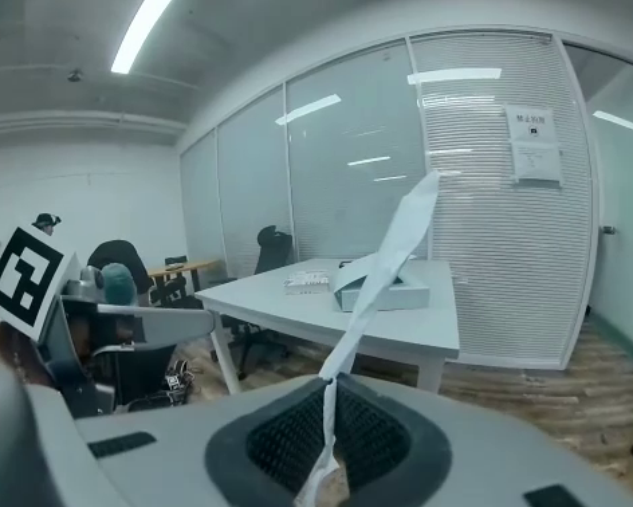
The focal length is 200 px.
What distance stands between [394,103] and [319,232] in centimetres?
109.1

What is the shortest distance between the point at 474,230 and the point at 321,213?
108.4cm

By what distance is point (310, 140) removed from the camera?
1.56 metres

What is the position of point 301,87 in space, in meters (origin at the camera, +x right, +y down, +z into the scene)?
(-0.155, -1.452, 1.538)

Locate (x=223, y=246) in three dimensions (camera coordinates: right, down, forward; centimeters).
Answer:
(-112.8, -10.2, 236.9)

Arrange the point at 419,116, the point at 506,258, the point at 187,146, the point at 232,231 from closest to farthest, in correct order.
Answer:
1. the point at 506,258
2. the point at 419,116
3. the point at 232,231
4. the point at 187,146

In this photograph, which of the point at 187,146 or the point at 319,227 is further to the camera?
the point at 187,146

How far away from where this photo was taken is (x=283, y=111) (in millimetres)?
1659

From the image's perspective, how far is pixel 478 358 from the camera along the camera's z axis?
1.06m

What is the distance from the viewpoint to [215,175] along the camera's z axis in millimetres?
2293

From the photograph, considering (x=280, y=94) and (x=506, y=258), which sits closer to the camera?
(x=506, y=258)

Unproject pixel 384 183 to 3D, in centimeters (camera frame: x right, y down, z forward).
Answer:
(44.9, -48.2, 129.9)

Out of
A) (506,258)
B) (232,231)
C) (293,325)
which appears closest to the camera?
(293,325)

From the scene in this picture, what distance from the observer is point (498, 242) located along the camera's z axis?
0.96 metres

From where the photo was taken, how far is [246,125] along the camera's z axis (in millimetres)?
1928

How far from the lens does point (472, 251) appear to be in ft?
3.44

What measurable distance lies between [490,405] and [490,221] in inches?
42.67

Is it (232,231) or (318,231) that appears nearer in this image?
(318,231)

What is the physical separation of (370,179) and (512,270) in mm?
1102

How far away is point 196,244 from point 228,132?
1.59 meters

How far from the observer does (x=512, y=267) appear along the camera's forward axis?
914mm

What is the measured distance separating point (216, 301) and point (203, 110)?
113.28 inches

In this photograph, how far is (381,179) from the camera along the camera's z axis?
1.30 metres
